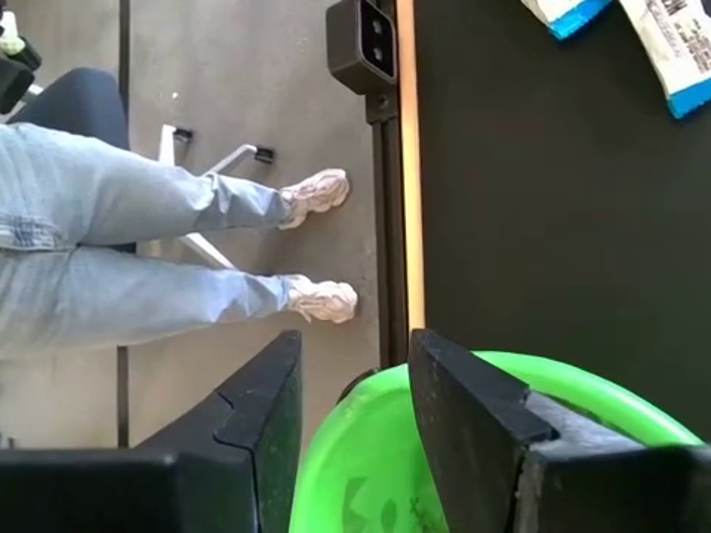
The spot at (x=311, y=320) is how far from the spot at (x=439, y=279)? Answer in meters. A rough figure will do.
Just about 1.07 m.
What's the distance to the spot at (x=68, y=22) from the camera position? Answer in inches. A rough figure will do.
Roughly 83 in.
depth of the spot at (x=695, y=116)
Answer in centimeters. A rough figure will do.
The camera is 25 cm from the spot at (x=695, y=116).
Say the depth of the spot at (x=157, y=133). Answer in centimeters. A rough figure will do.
173 cm, roughly.
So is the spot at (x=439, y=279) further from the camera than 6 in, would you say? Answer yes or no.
Yes.
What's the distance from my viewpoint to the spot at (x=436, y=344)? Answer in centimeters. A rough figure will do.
Somewhere near 10 cm.
